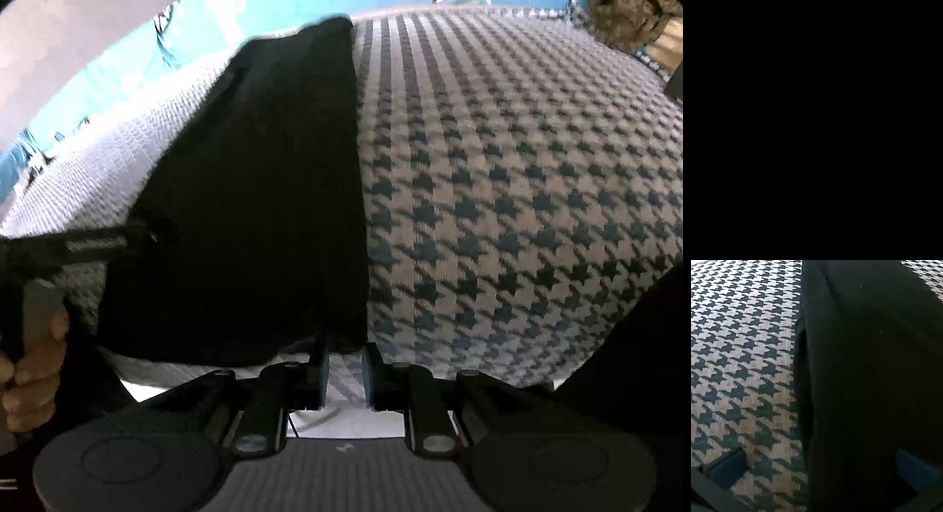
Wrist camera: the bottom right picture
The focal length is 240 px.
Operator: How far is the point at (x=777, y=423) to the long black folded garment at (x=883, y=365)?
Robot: Approx. 9.3 cm
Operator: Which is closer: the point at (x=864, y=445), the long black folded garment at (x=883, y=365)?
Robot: The point at (x=864, y=445)
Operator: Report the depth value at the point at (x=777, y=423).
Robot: Approx. 18.1 cm
